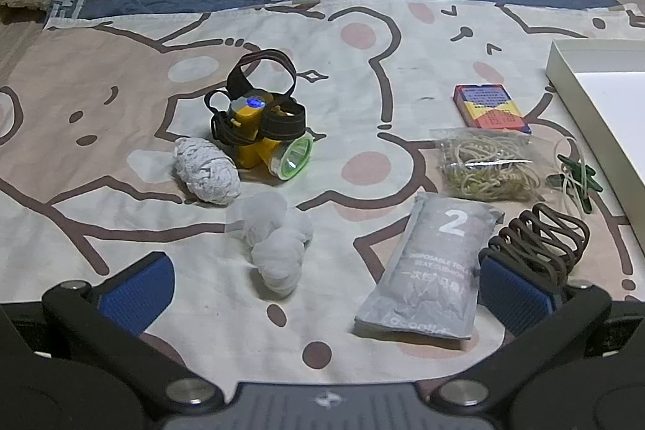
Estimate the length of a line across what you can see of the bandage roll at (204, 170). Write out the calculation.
True size ≈ 4.5 cm
Edge pixels: (187, 186), (224, 153)
Size in pixels = √((224 - 187)² + (186 - 153)²) = 50 px
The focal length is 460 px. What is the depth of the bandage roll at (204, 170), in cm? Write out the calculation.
Distance from the camera = focal length × true size / size in pixels = 460 × 4.5 / 50 = 41.4 cm
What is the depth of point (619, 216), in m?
0.38
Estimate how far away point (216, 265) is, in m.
0.35
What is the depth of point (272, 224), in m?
0.35
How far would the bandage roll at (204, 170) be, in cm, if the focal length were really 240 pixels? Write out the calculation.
Distance from the camera = focal length × true size / size in pixels = 240 × 4.5 / 50 = 21.6 cm
